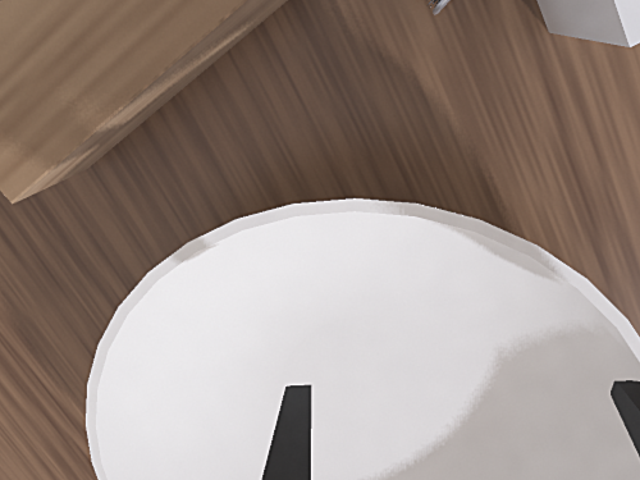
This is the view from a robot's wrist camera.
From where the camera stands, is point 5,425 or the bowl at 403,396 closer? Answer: the bowl at 403,396
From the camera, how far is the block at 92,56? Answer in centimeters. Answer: 13.3 centimetres
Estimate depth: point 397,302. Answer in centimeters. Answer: 17.7 centimetres
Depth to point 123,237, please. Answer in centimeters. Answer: 19.0 centimetres
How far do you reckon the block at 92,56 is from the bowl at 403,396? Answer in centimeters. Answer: 13.2 centimetres
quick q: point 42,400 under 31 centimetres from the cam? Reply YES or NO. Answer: YES
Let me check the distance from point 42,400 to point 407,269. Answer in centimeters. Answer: 14.8 centimetres
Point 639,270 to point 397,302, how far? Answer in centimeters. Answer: 7.1 centimetres
